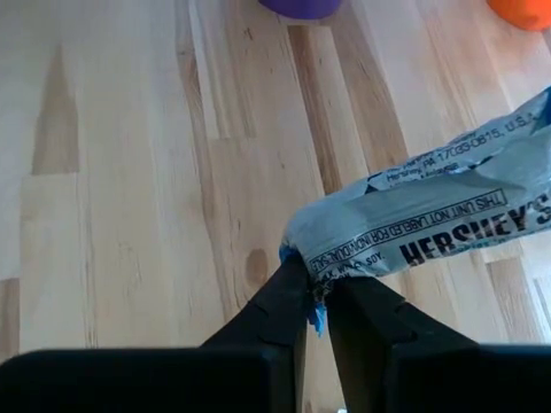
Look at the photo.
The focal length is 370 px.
**Question:** Less than 0.44 meters between the lens and point (257, 250)? Answer yes or no.
**Answer:** yes

**Question:** Which one is closer to the lens, point (373, 209) or point (378, 380), in this image?
**Answer:** point (378, 380)

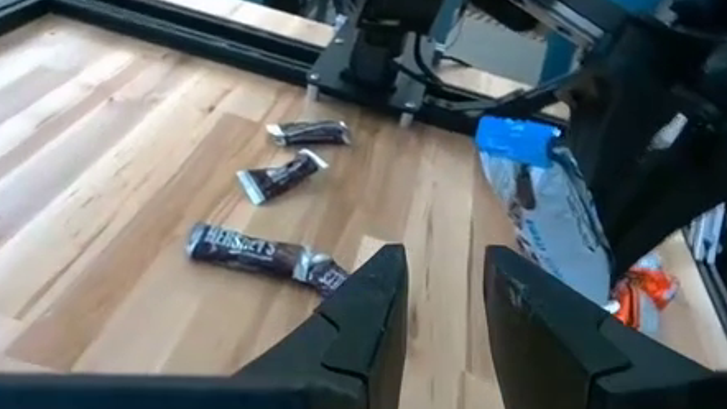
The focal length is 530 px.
**Question:** Less than 0.5 meters between the lens and point (231, 25)? Answer yes or no.
**Answer:** no

**Question:** Which one is closer to the lens, point (436, 194) or point (293, 309), in this image?
**Answer:** point (293, 309)

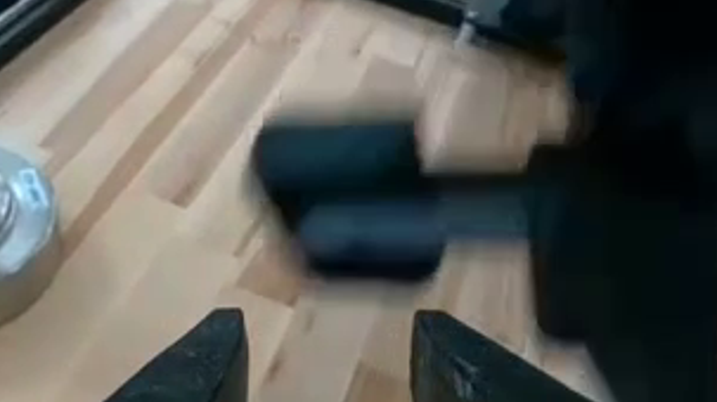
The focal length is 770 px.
**Question:** Less than 0.08 meters between the lens and point (682, 320)? Answer yes or no.
**Answer:** no

**Question:** Which one is closer to the lens, point (233, 197) or point (349, 180), in this image?
**Answer:** point (349, 180)

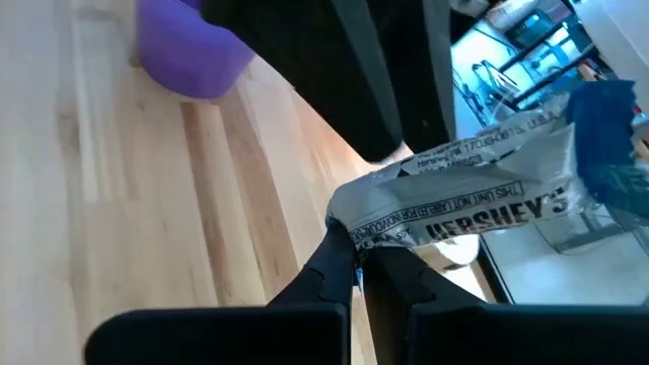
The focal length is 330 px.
**Question:** Less than 0.2 meters between the lens and point (548, 158)? Answer yes or no.
**Answer:** yes

**Question:** Which one is closer to the lens, point (235, 99) or point (41, 261), in this image?
**Answer:** point (41, 261)

